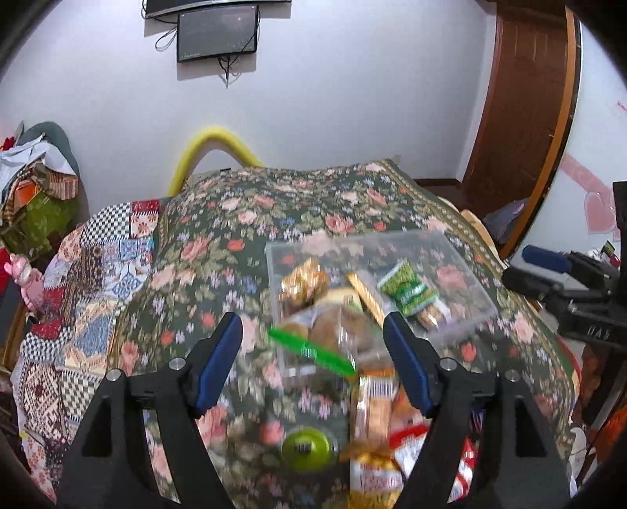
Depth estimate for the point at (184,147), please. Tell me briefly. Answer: Looks like 109.1 centimeters.
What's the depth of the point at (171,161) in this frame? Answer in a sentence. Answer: The depth is 110.3 centimeters.
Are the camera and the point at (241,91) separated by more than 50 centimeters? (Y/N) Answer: Y
